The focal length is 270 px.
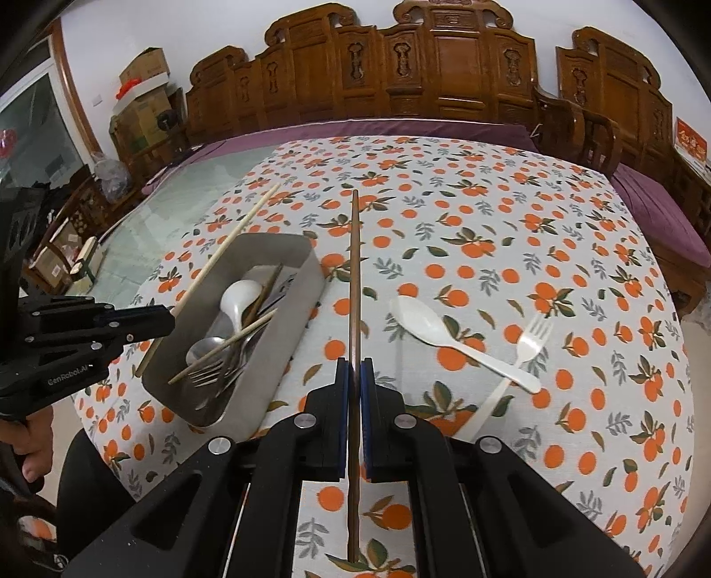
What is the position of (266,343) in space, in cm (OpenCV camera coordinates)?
(-6.9, 3.4, 20.8)

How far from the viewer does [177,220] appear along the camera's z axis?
1.684ft

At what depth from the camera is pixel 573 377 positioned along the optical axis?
18.4 cm

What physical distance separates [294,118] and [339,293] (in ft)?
4.442

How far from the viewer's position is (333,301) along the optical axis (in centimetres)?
28.4

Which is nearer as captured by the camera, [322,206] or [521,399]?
[521,399]

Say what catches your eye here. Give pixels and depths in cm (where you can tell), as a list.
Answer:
- metal fork (214, 375): 23.3 cm
- tabletop (489, 213): 33.7 cm
- white plastic spoon (445, 340): 23.2 cm
- white ceramic spoon (237, 298): 28.1 cm
- dark brown chopstick (355, 285)
- metal spoon (203, 347): 25.4 cm

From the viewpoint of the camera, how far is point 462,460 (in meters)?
0.067

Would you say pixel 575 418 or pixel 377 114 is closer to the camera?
pixel 575 418

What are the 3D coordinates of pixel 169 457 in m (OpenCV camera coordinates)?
(-0.187, 0.159, 0.196)

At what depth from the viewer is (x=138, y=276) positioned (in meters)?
0.412

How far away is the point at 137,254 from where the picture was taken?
0.473 m

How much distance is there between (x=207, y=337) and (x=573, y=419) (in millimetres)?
380

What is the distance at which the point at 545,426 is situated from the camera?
16.7cm

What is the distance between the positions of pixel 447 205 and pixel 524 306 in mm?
190

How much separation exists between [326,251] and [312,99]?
1.237 meters

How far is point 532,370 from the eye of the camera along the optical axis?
0.656 feet

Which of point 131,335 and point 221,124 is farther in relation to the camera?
point 221,124
